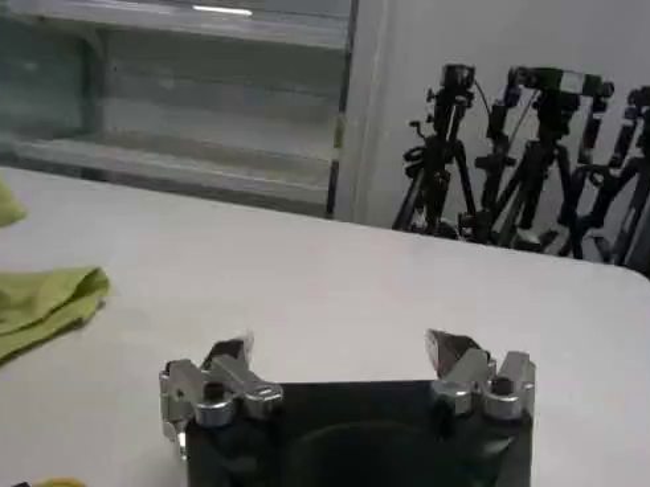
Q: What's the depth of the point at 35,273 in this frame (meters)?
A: 0.482
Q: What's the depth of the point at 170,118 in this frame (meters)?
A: 1.466
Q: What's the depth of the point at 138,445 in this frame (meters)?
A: 0.268
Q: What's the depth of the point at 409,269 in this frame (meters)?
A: 0.637
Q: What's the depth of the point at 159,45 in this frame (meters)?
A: 1.421
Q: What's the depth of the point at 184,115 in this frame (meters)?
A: 1.454
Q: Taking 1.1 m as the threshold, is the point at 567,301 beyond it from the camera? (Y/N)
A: N.
